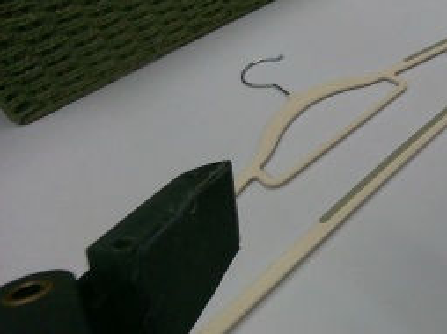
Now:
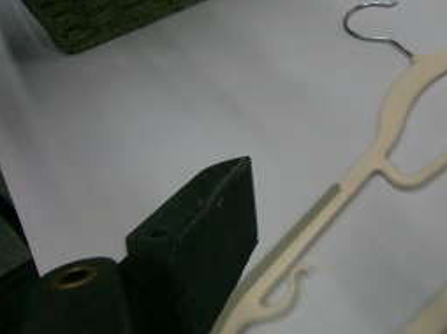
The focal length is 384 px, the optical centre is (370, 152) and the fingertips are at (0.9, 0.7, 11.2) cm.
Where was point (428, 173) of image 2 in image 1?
[291, 173]
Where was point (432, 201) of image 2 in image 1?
[293, 192]
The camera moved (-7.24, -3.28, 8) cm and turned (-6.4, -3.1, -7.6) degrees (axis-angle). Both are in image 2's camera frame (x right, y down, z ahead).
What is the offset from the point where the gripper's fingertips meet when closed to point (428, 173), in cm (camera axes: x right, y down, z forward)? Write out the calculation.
In image 1: (291, 173)
Lens distortion: small
Corrected for the turn = (291, 173) rotated by (6.4, 3.1, 7.6) degrees = (313, 121)
Parallax in x = 313 - 428 = -115 px
Pixels from centre = 313 - 370 = -57 px
Depth = (focal length * move right - pixels from centre * move ahead) / parallax = (384 * (-7.24) - (-57) * 8) / (-115) = (-2780.16 - (-456)) / (-115) = -2324.16 / (-115) = 20.2 cm
Right of the camera = (x - centre x) * depth / focal length = (428 - 370) * 20.2 / 384 = 3.1 cm
Down from the camera = (y - centre y) * depth / focal length = (173 - 152) * 20.2 / 384 = 1.1 cm
From the fingertips = (right, down, depth) - fingertips = (3.1, 1.1, 20.2) - (0.9, 0.7, 11.2) = (2.2, 0.4, 9.0) cm
Between the fingers? no
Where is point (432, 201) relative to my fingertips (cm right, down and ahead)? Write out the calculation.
In image 1: (293, 192)
Lens distortion: small
Corrected for the turn = (293, 192) rotated by (6.4, 3.1, 7.6) degrees = (313, 140)
Parallax in x = 313 - 432 = -119 px
Pixels from centre = 313 - 370 = -57 px
Depth = (focal length * move right - pixels from centre * move ahead) / parallax = (384 * (-7.24) - (-57) * 8) / (-119) = (-2780.16 - (-456)) / (-119) = -2324.16 / (-119) = 19.5 cm
Right of the camera = (x - centre x) * depth / focal length = (432 - 370) * 19.5 / 384 = 3.1 cm
Down from the camera = (y - centre y) * depth / focal length = (201 - 152) * 19.5 / 384 = 2.5 cm
From the fingertips = (right, down, depth) - fingertips = (3.1, 2.5, 19.5) - (0.9, 0.7, 11.2) = (2.2, 1.8, 8.3) cm
Between the fingers? no
